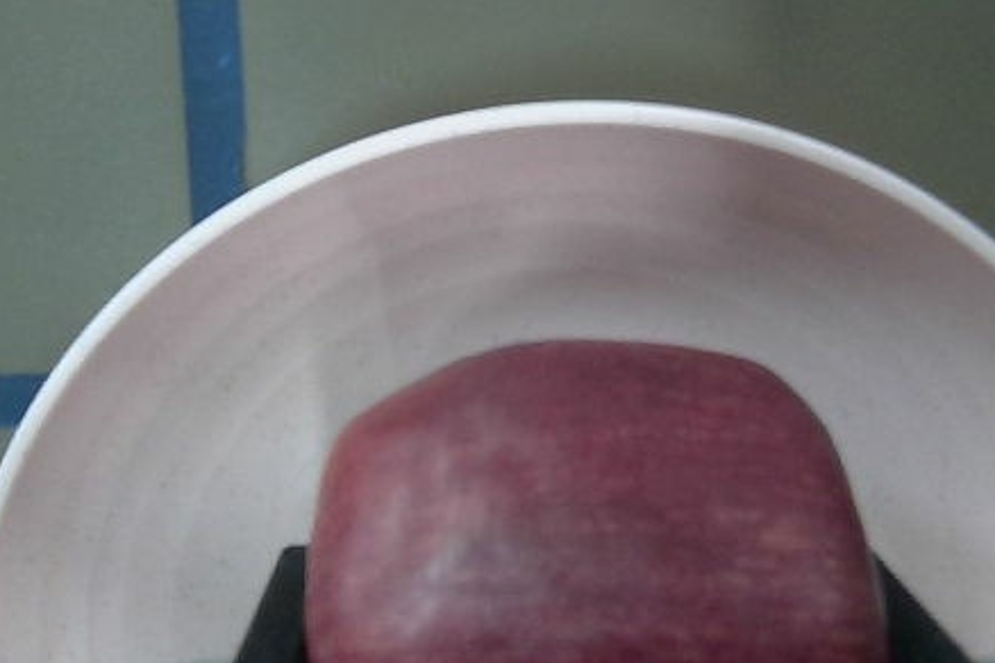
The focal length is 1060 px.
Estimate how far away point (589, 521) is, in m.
0.115
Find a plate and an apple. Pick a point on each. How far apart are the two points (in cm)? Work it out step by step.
Plate: at (435, 241), depth ≈ 16.8 cm
Apple: at (598, 625), depth ≈ 11.1 cm
Offset in the image plane ≈ 5.0 cm
Depth offset = 16.8 - 11.1 = 5.7 cm
Distance = sqrt(offset in the image plane^2 + depth offset^2) = sqrt(5.0^2 + 5.7^2) = 7.6 cm
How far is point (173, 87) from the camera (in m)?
0.176
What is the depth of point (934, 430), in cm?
18.0
